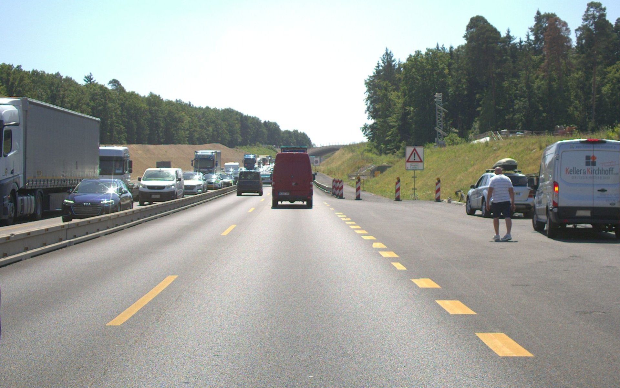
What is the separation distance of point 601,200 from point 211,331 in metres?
18.5

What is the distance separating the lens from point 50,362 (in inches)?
366

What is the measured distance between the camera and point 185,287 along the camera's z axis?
1534 centimetres

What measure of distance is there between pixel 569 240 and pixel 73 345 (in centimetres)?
1917

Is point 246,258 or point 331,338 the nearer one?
point 331,338

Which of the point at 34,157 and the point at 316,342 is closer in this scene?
the point at 316,342

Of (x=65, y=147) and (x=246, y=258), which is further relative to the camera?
(x=65, y=147)

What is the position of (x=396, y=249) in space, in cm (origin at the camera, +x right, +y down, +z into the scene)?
(188, 125, 2368)

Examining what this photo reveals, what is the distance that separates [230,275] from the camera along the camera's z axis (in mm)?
17160

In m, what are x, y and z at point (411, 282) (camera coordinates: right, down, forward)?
(1.53, 1.36, 16.42)

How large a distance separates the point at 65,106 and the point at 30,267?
71.7ft

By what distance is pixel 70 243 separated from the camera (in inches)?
902

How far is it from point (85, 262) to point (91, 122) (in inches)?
1016

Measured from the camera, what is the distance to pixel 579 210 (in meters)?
27.2

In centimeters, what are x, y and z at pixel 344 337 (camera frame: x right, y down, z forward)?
(35, 140, 1063)

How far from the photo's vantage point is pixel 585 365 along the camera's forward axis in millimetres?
9274

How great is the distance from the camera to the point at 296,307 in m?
13.1

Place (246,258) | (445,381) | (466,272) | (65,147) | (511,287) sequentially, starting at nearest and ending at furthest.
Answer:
(445,381), (511,287), (466,272), (246,258), (65,147)

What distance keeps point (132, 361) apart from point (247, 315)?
3.13 m

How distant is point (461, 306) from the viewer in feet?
43.8

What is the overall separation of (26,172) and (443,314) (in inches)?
943

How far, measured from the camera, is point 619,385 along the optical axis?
328 inches

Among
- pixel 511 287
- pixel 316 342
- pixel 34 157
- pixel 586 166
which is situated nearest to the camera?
pixel 316 342
